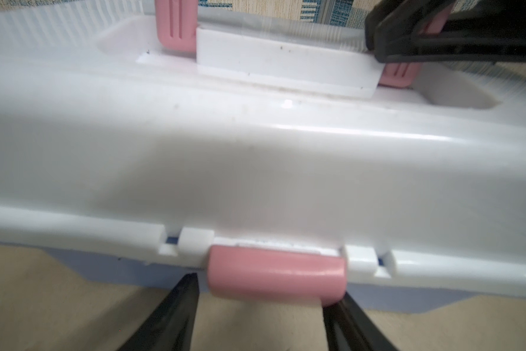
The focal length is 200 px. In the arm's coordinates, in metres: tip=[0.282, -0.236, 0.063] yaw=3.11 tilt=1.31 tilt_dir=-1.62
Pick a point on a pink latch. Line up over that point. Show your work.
Pink latch: at (175, 12)
Spot straight below the gripper: (256, 286)
Error right in the image ≈ -0.046 m
Error up in the image ≈ 0.083 m
Image right, in the arm's axes = (cos(yaw), sin(yaw)) = (cos(3.11), sin(3.11)) = (-1.000, 0.032)
Image up, in the arm's axes = (-sin(yaw), cos(yaw)) = (-0.032, -1.000)
Move = error right · image right + error up · image up = -0.046 · (-1.000, 0.032) + 0.083 · (-0.032, -1.000) = (0.043, -0.084) m
Target = tip + move = (0.282, -0.236) + (0.043, -0.084) = (0.325, -0.320) m
Distance to move = √(0.043² + (-0.084)²) = 0.094 m
Already lined up (within 0.02 m)? 0.094 ≥ 0.02, so no
